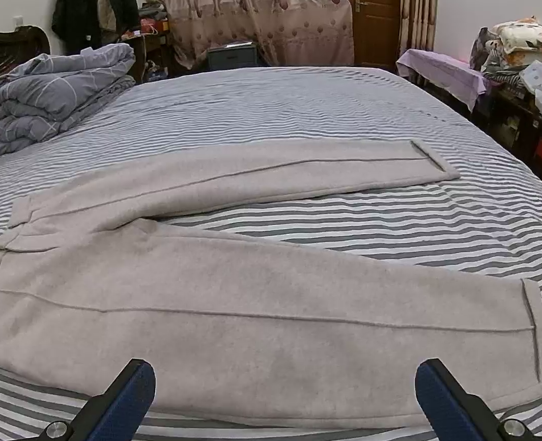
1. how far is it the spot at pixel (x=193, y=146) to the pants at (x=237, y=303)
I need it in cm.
~39.9 centimetres
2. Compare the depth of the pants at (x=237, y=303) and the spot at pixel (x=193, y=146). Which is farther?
The spot at pixel (x=193, y=146)
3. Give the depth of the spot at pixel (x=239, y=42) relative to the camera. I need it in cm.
~287.3 centimetres
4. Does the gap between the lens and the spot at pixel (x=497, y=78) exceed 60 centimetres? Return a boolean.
True
